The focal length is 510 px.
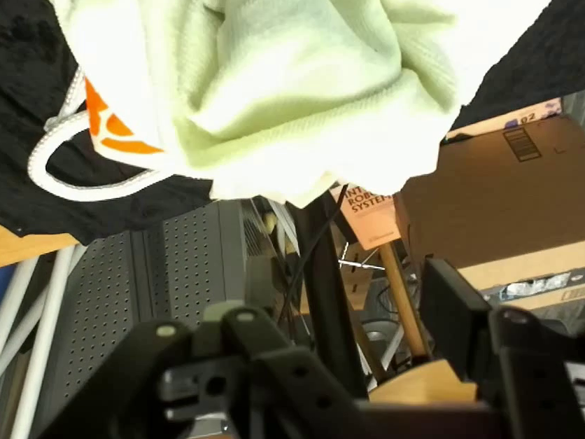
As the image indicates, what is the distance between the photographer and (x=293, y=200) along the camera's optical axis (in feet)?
1.19

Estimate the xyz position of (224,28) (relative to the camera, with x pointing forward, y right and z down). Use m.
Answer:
(0.241, -0.032, -0.091)

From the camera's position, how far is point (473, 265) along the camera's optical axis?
32.40 inches

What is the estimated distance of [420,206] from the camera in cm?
94.0

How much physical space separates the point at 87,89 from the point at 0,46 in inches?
3.57

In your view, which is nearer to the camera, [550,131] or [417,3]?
[417,3]

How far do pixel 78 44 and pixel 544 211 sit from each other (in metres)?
0.78

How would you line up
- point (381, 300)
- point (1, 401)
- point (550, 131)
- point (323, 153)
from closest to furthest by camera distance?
point (323, 153) < point (550, 131) < point (1, 401) < point (381, 300)

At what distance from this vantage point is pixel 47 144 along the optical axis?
405 mm

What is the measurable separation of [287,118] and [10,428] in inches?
43.10

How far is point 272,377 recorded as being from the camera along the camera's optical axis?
0.307 ft

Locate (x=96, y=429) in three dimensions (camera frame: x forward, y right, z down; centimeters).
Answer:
(8.4, -3.3, 3.5)

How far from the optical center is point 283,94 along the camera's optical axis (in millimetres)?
251

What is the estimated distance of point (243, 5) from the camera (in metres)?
0.24

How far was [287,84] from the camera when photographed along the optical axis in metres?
0.25

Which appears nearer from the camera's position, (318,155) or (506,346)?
(506,346)

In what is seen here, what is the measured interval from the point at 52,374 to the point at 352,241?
0.76m

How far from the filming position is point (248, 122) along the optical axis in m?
0.26

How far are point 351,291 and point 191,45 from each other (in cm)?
205.3

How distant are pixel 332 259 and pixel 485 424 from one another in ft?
0.97

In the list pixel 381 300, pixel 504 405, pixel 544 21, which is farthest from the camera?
pixel 381 300

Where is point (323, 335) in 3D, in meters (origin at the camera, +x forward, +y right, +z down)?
(0.350, 0.021, 0.078)

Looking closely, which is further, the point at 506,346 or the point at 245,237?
the point at 245,237
